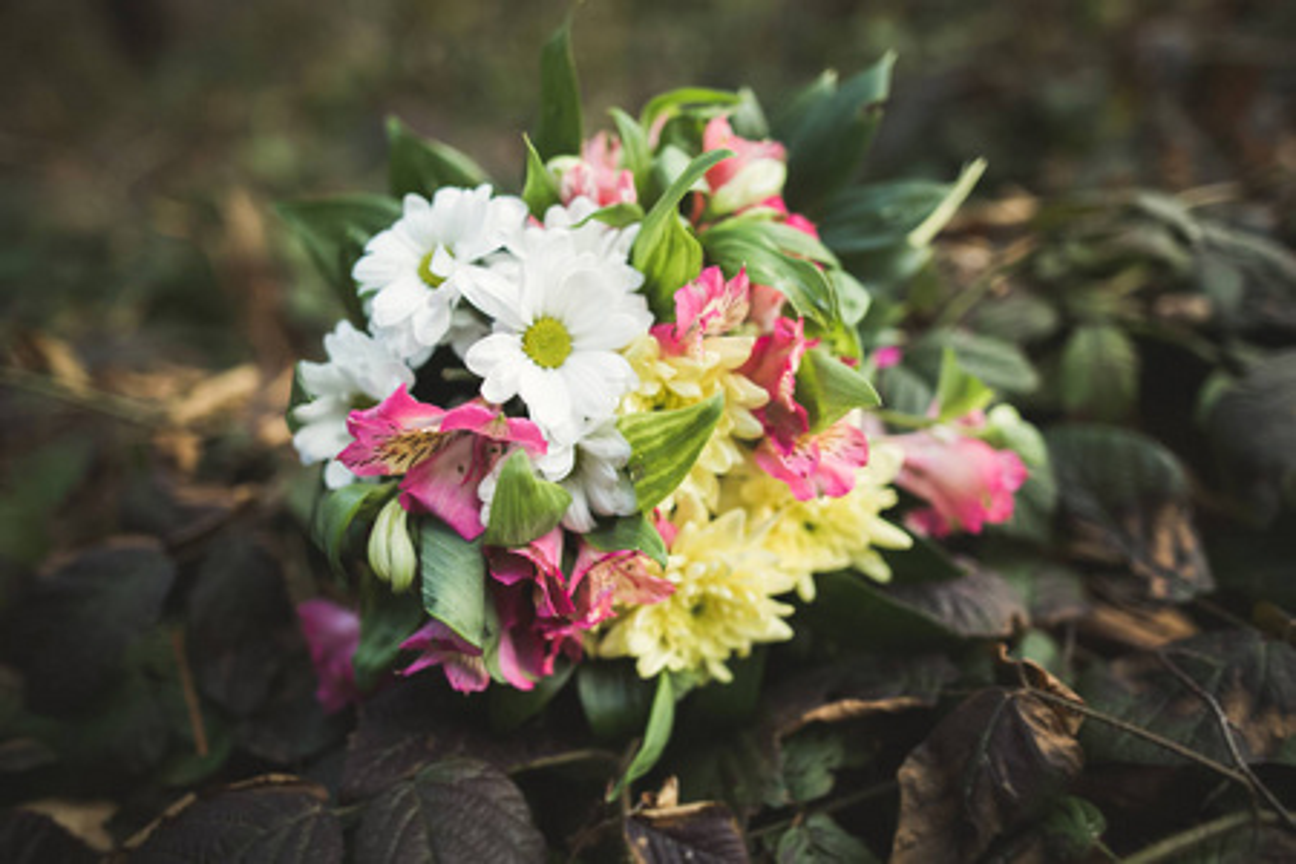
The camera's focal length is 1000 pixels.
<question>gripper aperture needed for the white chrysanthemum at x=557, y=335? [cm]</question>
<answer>6 cm</answer>
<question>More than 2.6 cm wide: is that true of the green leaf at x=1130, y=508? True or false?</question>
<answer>true</answer>
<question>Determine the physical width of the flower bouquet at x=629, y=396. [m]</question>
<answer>0.24 m</answer>
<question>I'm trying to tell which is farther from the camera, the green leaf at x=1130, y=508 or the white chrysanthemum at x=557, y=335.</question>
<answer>the green leaf</answer>
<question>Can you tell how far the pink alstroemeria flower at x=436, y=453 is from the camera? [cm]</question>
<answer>30 cm</answer>
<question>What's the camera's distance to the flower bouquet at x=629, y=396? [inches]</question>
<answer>12 in</answer>
